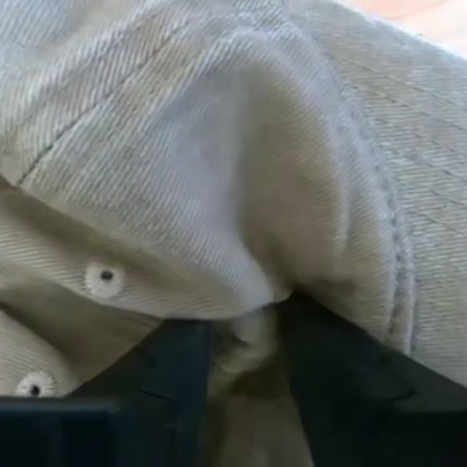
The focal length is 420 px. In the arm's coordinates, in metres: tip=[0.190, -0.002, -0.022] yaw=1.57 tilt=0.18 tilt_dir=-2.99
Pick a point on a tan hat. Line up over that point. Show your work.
Tan hat: at (136, 161)
Going straight down, the gripper lands at: (233, 310)
Offset right in the image ≈ -0.020 m
Offset up in the image ≈ 0.038 m
Image right, in the arm's axes = (cos(yaw), sin(yaw)) = (cos(1.57), sin(1.57)) = (0.001, 1.000)
Image up, in the arm's axes = (-sin(yaw), cos(yaw)) = (-1.000, 0.001)
Move = offset right × image right + offset up × image up = -0.020 × (0.001, 1.000) + 0.038 × (-1.000, 0.001) = (-0.038, -0.020) m
Target = tip + move = (0.190, -0.002) + (-0.038, -0.020) = (0.152, -0.022) m
Length of the move = √((-0.038)² + (-0.020)²) = 0.043 m
Lined up before moving (within 0.02 m)? 0.043 ≥ 0.02, so no
